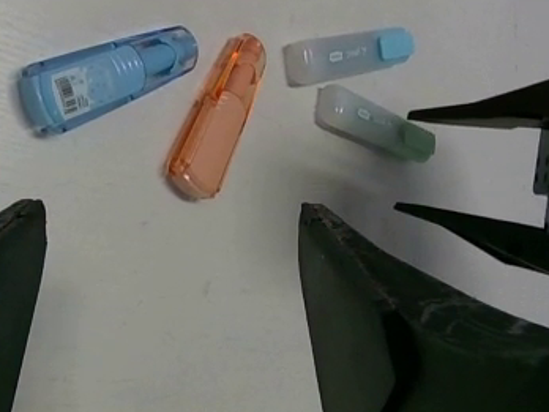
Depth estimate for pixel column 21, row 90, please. 20.9 centimeters from the camera.
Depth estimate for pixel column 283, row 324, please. 33.5 centimeters from the camera.
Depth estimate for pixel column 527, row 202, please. 62.3 centimeters from the camera.
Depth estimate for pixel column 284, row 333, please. 33.5 centimeters from the camera.
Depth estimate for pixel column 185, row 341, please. 28.0 centimeters from the camera.
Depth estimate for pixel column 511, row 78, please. 59.2 centimeters from the camera.
